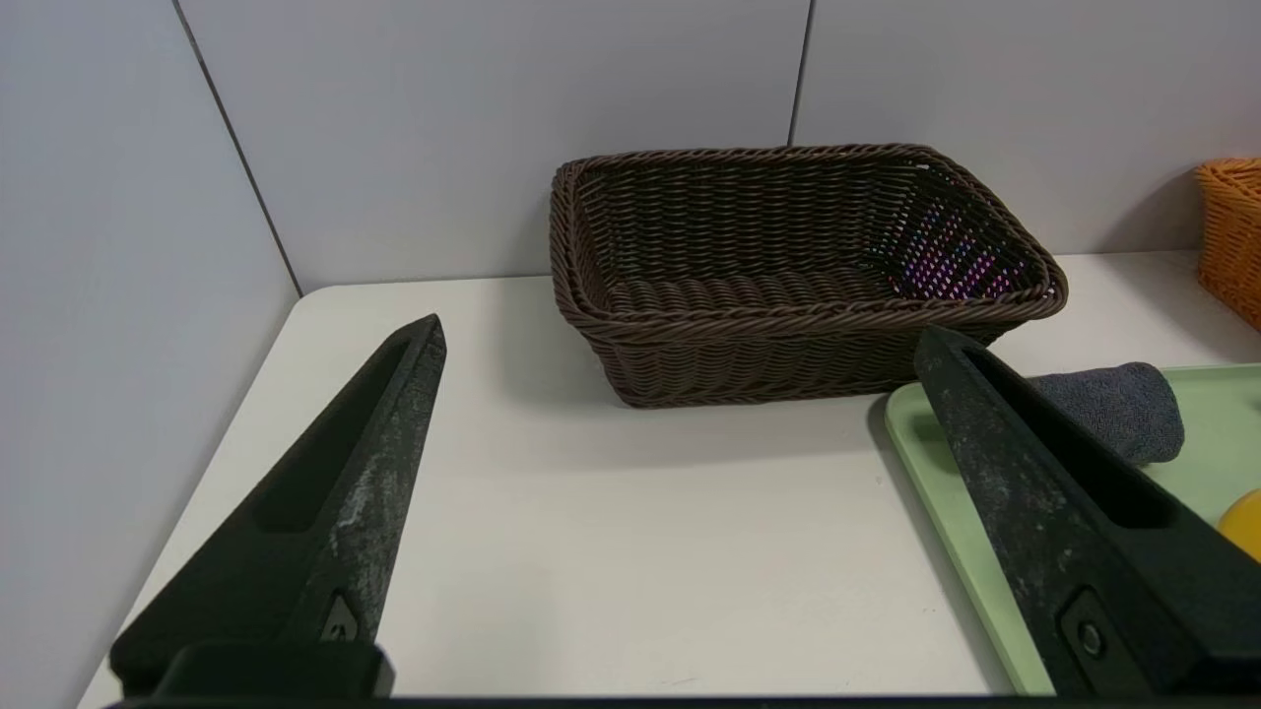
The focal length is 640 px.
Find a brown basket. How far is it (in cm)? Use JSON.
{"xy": [789, 276], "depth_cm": 51.6}
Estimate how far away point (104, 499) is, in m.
0.312
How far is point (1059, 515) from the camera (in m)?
0.080
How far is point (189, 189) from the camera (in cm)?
39.2
